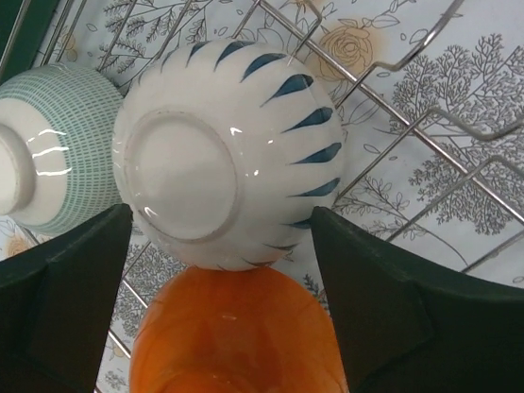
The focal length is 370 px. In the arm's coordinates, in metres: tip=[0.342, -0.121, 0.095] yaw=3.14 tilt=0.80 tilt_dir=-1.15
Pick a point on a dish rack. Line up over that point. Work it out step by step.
Dish rack: at (471, 175)
Where the gripper would land: (220, 214)
Error right in the image ≈ 0.098 m
Error up in the image ≈ 0.011 m
Image right, in the arm's axes = (cos(yaw), sin(yaw)) = (cos(3.14), sin(3.14)) = (-1.000, 0.002)
Image up, in the arm's axes = (-sin(yaw), cos(yaw)) = (-0.002, -1.000)
Move = error right × image right + error up × image up = 0.098 × (-1.000, 0.002) + 0.011 × (-0.002, -1.000) = (-0.098, -0.011) m
Goal = tip + move = (0.342, -0.121) + (-0.098, -0.011) = (0.244, -0.132) m
Length of the move = √((-0.098)² + (-0.011)²) = 0.099 m
Lined up already (within 0.02 m)? 0.099 ≥ 0.02, so no
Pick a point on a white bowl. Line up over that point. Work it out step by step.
White bowl: at (228, 133)
Where the gripper would land: (220, 214)
Error right in the image ≈ 0.006 m
Error up in the image ≈ 0.033 m
Image right, in the arm's axes = (cos(yaw), sin(yaw)) = (cos(3.14), sin(3.14)) = (-1.000, 0.002)
Image up, in the arm's axes = (-sin(yaw), cos(yaw)) = (-0.002, -1.000)
Move = error right × image right + error up × image up = 0.006 × (-1.000, 0.002) + 0.033 × (-0.002, -1.000) = (-0.006, -0.033) m
Goal = tip + move = (0.342, -0.121) + (-0.006, -0.033) = (0.336, -0.154) m
Length of the move = √((-0.006)² + (-0.033)²) = 0.034 m
Lined up already (within 0.02 m)? 0.034 ≥ 0.02, so no
